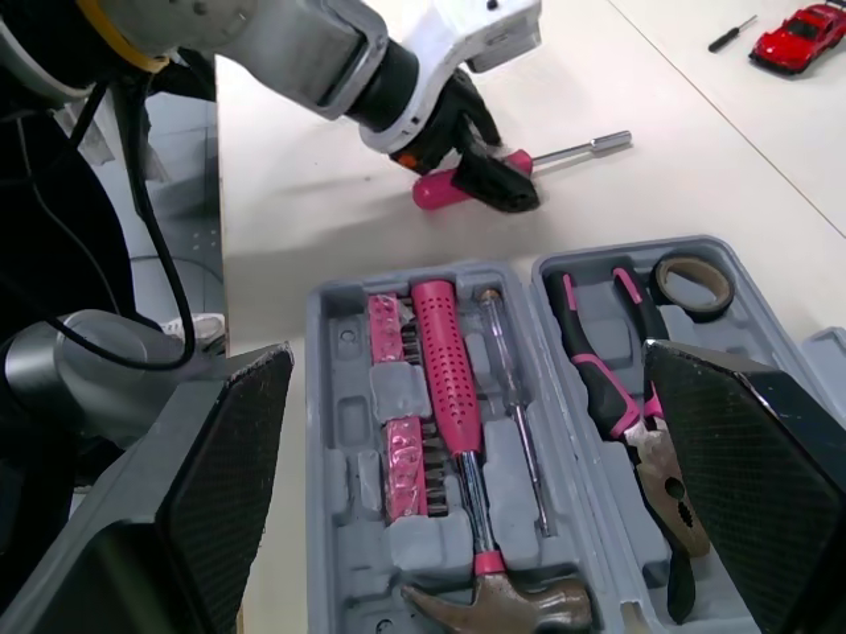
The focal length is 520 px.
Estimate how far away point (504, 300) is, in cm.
29.2
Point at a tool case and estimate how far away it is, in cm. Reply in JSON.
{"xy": [606, 542], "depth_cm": 21.5}
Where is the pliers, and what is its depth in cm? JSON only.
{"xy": [621, 422], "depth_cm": 24.3}
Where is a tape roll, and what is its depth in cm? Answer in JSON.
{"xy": [692, 267], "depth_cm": 30.0}
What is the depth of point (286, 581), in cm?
22.7
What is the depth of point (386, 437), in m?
0.24
